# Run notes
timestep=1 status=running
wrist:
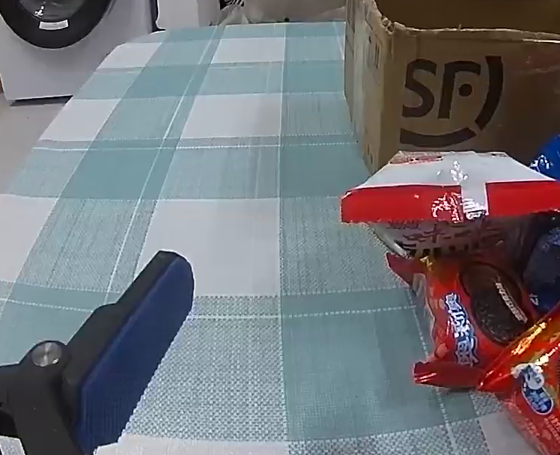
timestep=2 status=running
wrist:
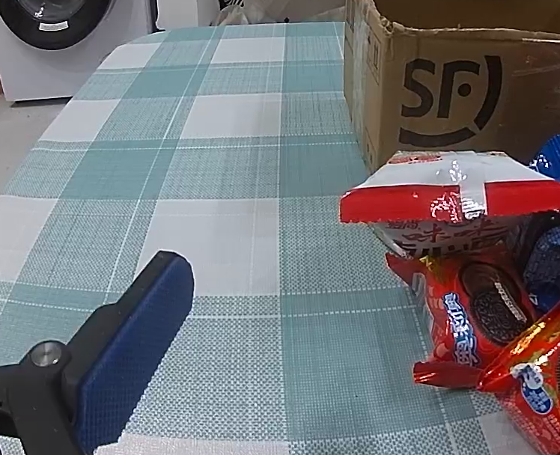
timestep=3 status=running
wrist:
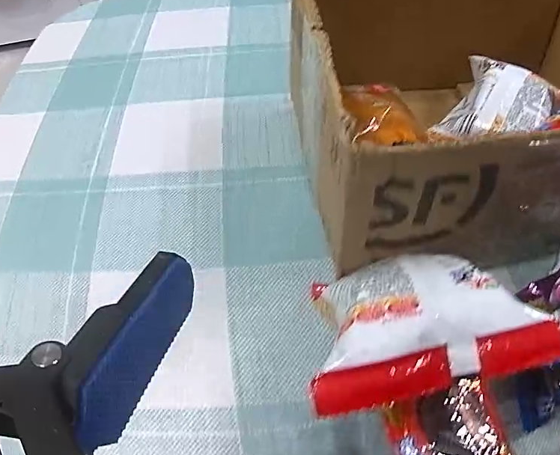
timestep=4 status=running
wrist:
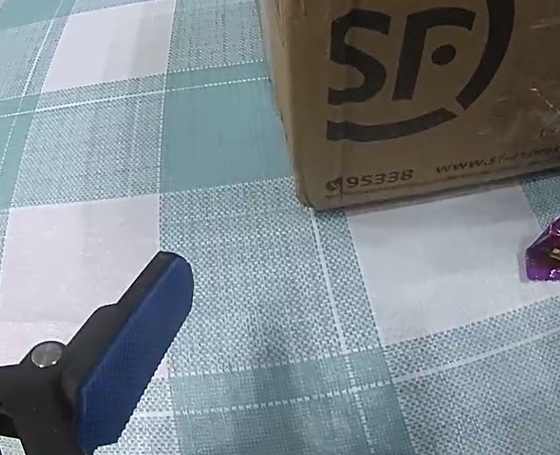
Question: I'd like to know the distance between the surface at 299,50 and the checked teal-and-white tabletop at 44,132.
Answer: 0.17 m

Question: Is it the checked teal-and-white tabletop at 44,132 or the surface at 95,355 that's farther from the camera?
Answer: The checked teal-and-white tabletop at 44,132

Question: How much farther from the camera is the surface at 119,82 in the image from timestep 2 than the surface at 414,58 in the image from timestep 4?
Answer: 0.31 m

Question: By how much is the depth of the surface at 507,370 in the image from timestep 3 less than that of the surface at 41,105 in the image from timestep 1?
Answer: 1.30 m

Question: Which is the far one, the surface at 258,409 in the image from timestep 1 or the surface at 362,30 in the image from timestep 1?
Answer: The surface at 362,30 in the image from timestep 1

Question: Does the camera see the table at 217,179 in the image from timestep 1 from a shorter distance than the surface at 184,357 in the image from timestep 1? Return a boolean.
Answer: False

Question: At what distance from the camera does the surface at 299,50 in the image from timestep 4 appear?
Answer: 0.11 m

